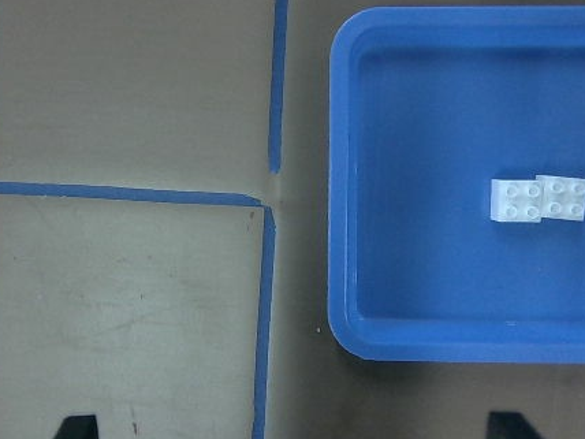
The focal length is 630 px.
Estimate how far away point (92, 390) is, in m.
0.53
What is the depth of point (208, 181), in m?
0.51
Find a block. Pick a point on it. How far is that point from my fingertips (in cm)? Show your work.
Where the fingertips would meet: pixel (296, 420), depth ≈ 16.0 cm
Block: pixel (514, 203), depth ≈ 48.2 cm
Forward = object depth − fingertip depth = 48.2 − 16.0 = 32.2 cm
Right of the fingertips ≈ 19.1 cm
Down from the fingertips ≈ -5.0 cm
Total distance = √(forward² + right² + down²) = √(32.2² + 19.1² + (-5.0)²) = 37.8 cm
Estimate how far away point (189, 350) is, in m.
0.52
